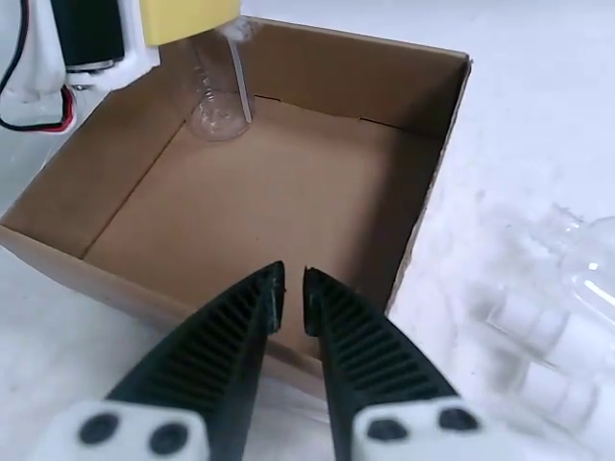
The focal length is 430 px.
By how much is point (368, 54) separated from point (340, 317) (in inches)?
6.21

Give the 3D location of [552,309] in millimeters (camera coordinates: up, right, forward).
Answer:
(-35, 104, 193)

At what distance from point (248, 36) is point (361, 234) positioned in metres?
0.129

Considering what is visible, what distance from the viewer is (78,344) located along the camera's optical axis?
0.694ft

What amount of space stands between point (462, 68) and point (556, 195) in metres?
0.085

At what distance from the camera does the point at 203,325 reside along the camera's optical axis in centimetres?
10.8

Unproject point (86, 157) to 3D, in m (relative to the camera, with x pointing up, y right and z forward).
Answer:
(0.036, -0.114, 0.215)

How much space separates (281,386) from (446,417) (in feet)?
0.394

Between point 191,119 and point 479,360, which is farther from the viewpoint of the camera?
point 191,119

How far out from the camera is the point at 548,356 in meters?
0.182

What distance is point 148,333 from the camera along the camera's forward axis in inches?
8.28

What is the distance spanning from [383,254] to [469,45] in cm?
17.9

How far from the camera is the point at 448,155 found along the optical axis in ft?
0.822

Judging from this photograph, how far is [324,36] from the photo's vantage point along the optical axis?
22.5 centimetres

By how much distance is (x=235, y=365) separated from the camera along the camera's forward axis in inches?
3.78

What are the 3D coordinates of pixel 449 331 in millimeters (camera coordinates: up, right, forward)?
(-45, 59, 195)

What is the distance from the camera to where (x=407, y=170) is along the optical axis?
0.244 m

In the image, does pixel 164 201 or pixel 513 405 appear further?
pixel 164 201

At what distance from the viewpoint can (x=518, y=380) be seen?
0.180 meters

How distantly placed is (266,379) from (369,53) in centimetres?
16.6
